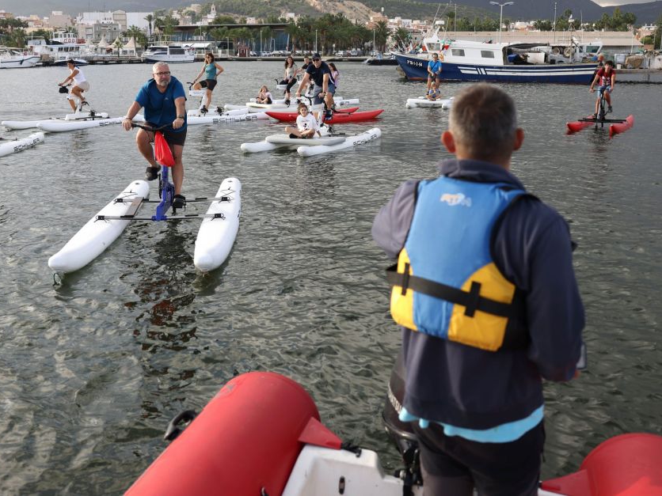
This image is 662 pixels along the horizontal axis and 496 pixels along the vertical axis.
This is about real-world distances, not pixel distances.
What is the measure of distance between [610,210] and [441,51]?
142 feet

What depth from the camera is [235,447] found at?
324cm

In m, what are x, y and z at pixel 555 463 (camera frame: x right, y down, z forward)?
(1.63, 1.57, 4.88)

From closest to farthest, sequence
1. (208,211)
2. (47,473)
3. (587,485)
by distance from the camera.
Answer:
(587,485)
(47,473)
(208,211)

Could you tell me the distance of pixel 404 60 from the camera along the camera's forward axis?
192 feet

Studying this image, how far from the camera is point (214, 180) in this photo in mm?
14280

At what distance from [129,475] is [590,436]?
138 inches

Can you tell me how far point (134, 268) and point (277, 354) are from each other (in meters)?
3.17

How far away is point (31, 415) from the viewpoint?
525cm

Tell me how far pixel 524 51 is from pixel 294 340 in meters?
72.3

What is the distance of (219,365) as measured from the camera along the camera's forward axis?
6133 mm

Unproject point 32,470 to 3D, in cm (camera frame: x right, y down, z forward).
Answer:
(-213, 159, 458)

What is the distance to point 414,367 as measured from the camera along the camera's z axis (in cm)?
250

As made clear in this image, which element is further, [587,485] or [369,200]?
[369,200]

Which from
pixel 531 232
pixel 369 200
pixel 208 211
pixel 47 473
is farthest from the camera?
pixel 369 200

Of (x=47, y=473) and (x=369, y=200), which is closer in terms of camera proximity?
(x=47, y=473)

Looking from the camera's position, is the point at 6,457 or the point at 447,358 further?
the point at 6,457

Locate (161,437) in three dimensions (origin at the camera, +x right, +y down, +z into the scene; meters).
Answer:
(-1.32, 1.47, 5.02)

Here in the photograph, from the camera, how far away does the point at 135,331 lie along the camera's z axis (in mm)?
6832

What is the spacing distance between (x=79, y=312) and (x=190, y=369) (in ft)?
6.64

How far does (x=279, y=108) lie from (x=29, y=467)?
75.6 ft

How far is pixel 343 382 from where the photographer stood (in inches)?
234

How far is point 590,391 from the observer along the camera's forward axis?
5913mm
